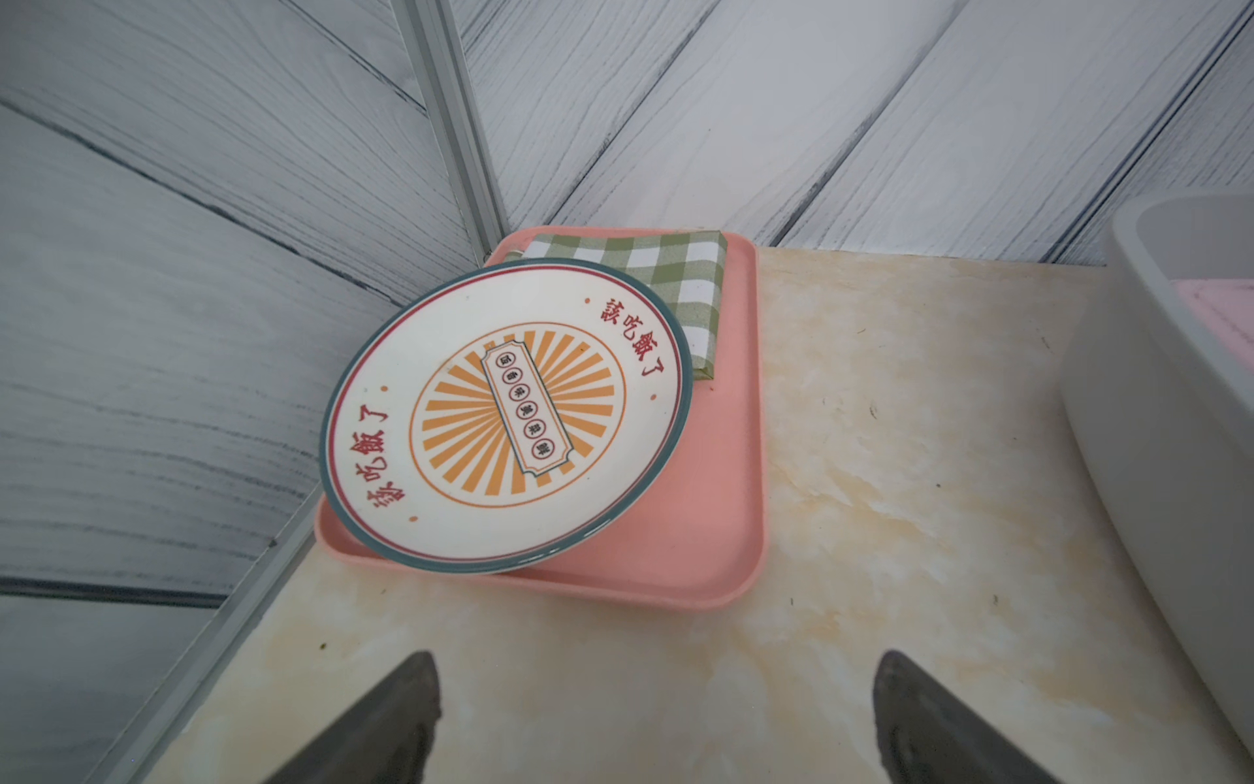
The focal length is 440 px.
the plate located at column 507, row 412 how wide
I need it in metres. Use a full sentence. The real-world width of the plate located at column 507, row 412 is close to 0.195 metres.
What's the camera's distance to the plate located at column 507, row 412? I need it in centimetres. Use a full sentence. Along the camera's viewing axis, the plate located at column 507, row 412 is 25.1 centimetres out.
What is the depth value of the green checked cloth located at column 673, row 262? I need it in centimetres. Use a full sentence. The green checked cloth located at column 673, row 262 appears at a camera distance of 33.6 centimetres.
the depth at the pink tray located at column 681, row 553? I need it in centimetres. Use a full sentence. The pink tray located at column 681, row 553 sits 20.4 centimetres from the camera.
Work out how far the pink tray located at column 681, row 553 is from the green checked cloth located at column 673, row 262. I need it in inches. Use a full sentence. distance from the pink tray located at column 681, row 553 to the green checked cloth located at column 673, row 262 is roughly 8.4 inches
